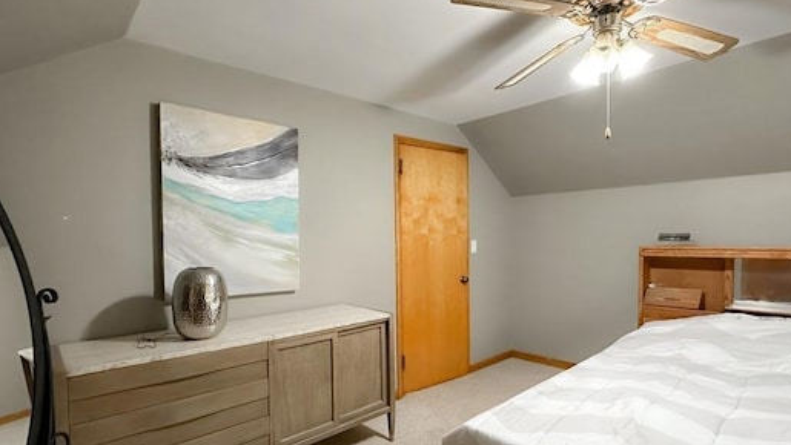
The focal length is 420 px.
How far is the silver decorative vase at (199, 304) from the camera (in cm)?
190.4
